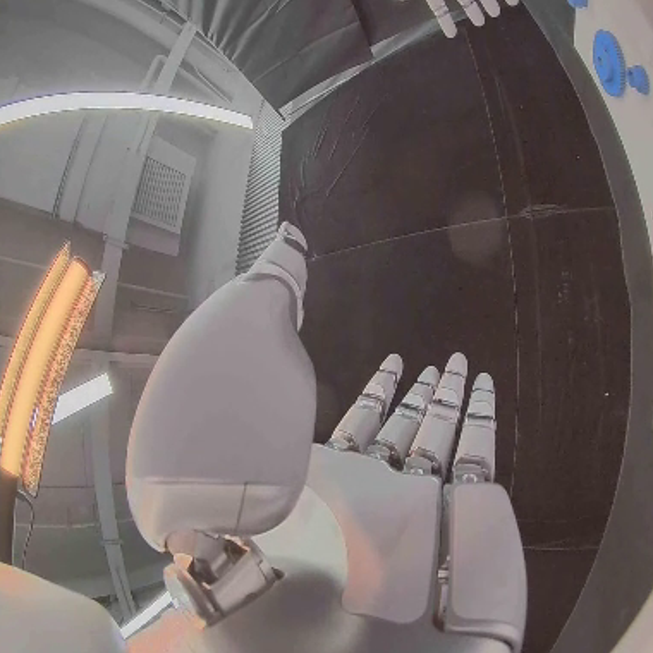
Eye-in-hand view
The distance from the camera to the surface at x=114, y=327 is 1.4 metres.
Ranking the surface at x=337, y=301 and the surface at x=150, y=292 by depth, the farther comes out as the surface at x=150, y=292.
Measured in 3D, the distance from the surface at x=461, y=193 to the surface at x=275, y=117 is 1.5 metres.
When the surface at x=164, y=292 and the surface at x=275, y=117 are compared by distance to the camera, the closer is the surface at x=275, y=117.
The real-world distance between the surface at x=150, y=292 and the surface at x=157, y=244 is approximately 0.3 metres.
